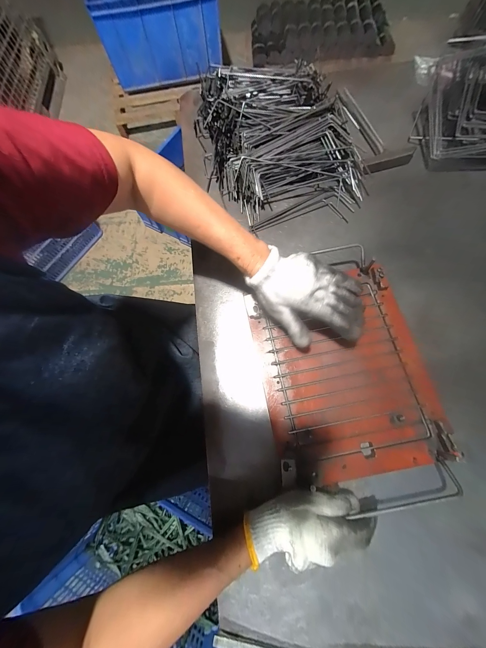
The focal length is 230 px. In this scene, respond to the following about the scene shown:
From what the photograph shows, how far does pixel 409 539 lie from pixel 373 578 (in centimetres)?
6.9

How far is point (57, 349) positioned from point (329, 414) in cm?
33.8

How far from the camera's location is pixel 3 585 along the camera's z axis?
6.71 inches

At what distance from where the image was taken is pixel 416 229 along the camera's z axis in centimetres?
43.3

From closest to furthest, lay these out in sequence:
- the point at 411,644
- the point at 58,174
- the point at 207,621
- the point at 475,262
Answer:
the point at 58,174 → the point at 411,644 → the point at 475,262 → the point at 207,621

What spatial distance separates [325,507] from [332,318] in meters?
0.229

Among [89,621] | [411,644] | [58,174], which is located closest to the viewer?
[58,174]

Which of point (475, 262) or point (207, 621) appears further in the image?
point (207, 621)

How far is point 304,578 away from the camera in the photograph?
29.9cm

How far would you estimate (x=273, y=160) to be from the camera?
443 mm

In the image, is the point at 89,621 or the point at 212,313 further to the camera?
the point at 212,313

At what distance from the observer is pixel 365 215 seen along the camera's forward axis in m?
0.455

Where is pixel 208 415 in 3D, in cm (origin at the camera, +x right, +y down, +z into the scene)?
(-5.5, 14.7, 37.6)

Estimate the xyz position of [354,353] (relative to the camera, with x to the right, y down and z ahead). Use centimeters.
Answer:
(17.4, 4.6, 36.3)

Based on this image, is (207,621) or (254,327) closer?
(254,327)

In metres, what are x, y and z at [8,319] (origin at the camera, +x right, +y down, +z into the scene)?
(-0.177, -0.003, 0.176)

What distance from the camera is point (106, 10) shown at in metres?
1.237

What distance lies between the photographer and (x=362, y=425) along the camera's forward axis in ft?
1.088

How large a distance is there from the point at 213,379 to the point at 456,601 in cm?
40.4

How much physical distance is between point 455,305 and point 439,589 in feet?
1.281

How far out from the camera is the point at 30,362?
188 mm

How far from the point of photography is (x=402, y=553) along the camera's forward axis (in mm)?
301

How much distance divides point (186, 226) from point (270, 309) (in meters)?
0.158
